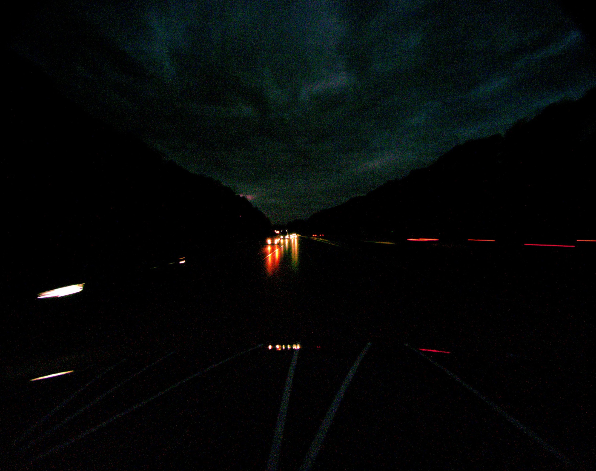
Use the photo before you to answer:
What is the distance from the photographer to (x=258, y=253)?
65.1 ft

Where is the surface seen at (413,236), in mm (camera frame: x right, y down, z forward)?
(23561, -376, 43071)

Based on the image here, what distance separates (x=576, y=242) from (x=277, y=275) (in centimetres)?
1855

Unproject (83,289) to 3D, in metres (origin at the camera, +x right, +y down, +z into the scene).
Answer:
(-3.97, 0.96, 3.86)

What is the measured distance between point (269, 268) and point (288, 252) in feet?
29.2

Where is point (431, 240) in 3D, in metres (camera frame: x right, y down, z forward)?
(12.60, 0.29, 19.87)

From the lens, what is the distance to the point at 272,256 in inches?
652

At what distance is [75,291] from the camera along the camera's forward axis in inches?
149

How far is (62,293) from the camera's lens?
371cm

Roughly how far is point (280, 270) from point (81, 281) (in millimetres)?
6715

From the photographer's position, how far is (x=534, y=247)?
14.6 meters

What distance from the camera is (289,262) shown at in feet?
42.6

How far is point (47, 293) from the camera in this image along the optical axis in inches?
146

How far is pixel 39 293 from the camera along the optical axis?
145 inches

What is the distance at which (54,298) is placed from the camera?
3.64 metres

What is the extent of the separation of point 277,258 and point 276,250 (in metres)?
8.10

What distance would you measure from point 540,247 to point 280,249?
21.1 meters
